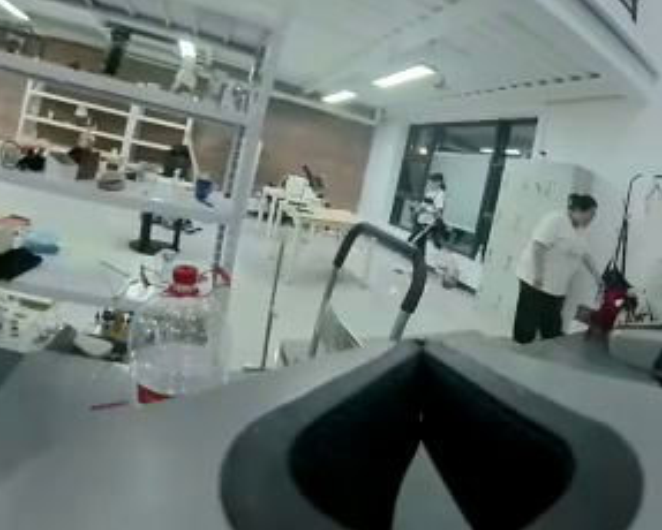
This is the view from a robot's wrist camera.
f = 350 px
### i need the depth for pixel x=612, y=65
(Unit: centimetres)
Pixel x=612, y=65 sits about 189.5 cm away.

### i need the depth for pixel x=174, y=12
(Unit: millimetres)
1445 mm, roughly.

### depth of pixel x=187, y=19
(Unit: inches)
Close to 59.6 in.

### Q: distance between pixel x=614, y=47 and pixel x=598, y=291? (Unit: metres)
Just about 2.275 m.

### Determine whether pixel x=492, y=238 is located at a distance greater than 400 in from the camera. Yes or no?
no

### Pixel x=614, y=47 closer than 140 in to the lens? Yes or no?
yes

